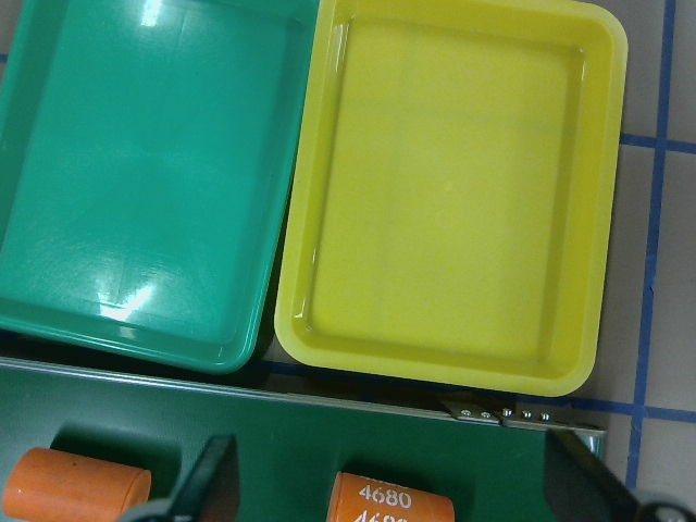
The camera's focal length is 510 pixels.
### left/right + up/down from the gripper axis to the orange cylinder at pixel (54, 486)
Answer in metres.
Move the gripper 0.212 meters left and 0.114 meters down.

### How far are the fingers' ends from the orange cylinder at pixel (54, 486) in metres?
The gap is 0.293 meters.

